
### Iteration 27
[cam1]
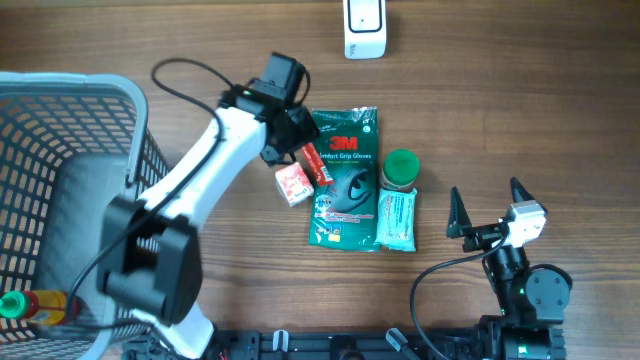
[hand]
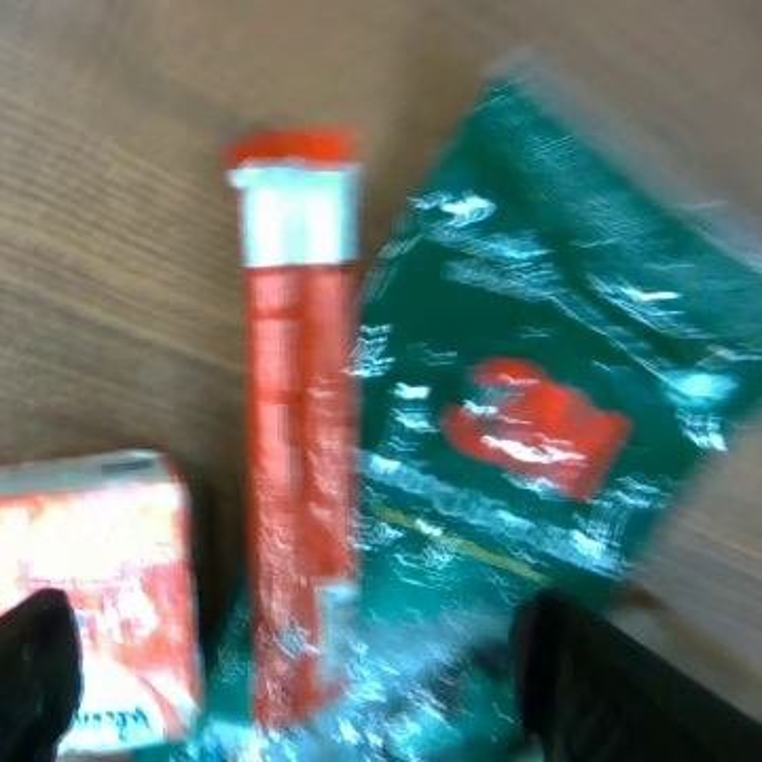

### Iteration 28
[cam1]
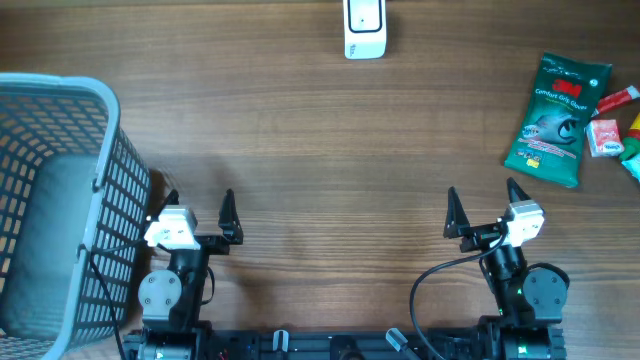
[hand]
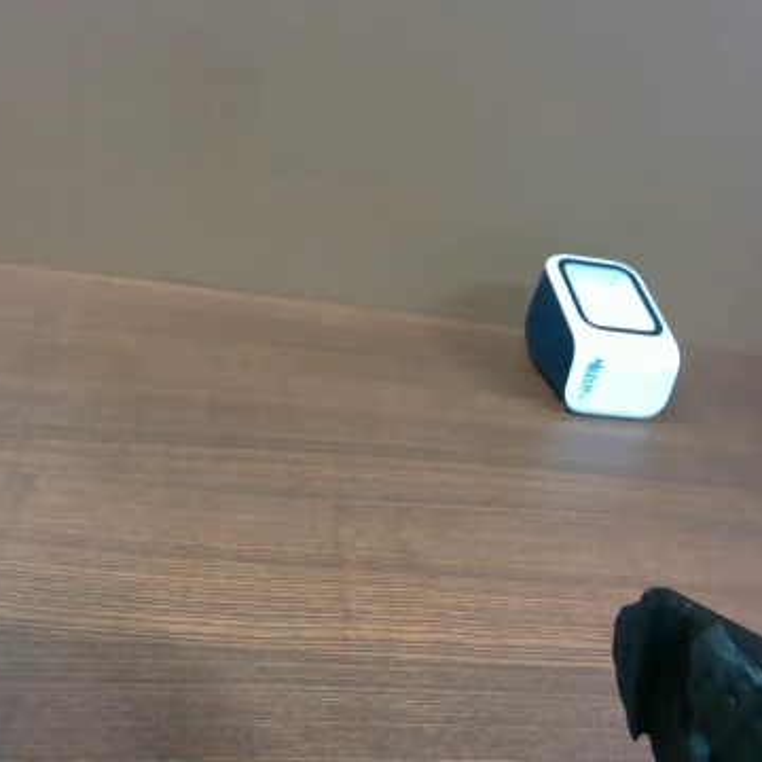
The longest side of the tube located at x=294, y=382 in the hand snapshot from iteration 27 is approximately 15.0 cm.
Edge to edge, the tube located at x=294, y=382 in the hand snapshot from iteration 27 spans 2.6 cm.
